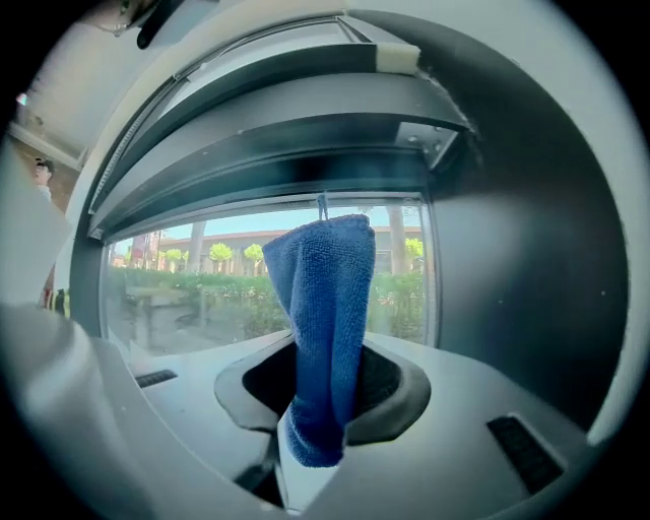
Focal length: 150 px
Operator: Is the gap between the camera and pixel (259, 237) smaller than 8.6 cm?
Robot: No.
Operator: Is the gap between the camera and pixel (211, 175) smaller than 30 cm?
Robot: Yes.
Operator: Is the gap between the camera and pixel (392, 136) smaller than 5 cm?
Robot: No.
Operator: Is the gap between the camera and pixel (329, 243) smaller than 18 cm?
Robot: Yes.
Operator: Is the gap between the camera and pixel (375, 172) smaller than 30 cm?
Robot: Yes.
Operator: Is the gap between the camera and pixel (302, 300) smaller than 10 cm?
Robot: Yes.
